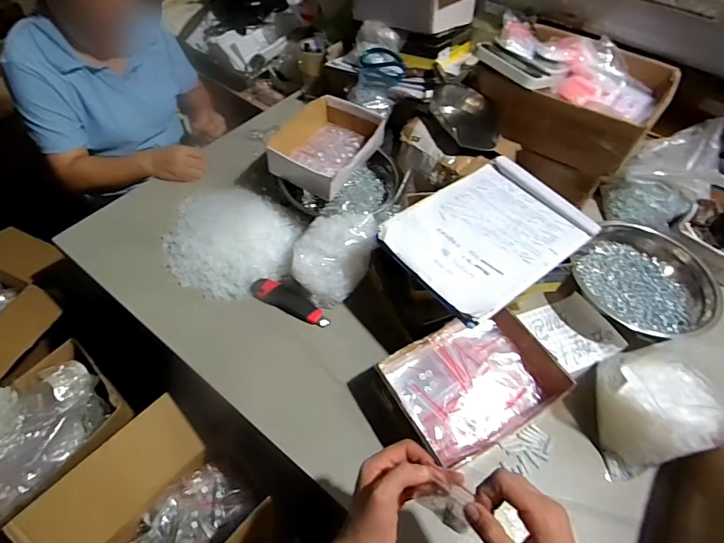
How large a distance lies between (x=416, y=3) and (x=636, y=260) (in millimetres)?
704

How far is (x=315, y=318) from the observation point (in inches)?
29.13

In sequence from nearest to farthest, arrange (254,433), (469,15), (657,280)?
(254,433)
(657,280)
(469,15)

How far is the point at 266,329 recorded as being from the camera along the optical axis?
0.72m

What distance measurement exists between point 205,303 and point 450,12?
800 mm

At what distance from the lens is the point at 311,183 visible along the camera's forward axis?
31.61 inches

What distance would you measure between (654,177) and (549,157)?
24.4 cm

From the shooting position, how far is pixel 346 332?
2.384 feet

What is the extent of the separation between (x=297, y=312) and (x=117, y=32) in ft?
2.52

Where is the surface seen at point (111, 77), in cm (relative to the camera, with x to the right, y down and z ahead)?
(-58.7, -45.4, 95.6)

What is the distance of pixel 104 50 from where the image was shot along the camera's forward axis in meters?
0.92

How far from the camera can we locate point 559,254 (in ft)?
2.12

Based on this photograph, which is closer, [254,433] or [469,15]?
[254,433]

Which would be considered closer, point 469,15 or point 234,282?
point 234,282

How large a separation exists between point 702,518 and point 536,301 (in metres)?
0.37

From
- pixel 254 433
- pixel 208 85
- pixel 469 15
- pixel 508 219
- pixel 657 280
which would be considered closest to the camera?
pixel 254 433

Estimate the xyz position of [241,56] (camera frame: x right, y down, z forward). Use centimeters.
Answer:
(-35.4, -63.2, 121.3)

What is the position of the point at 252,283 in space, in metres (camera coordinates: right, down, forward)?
(-0.199, 0.022, 0.755)

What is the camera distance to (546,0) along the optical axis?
0.91 m

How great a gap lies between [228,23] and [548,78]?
1.02m

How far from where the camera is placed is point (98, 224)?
2.732 ft

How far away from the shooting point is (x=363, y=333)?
2.382ft
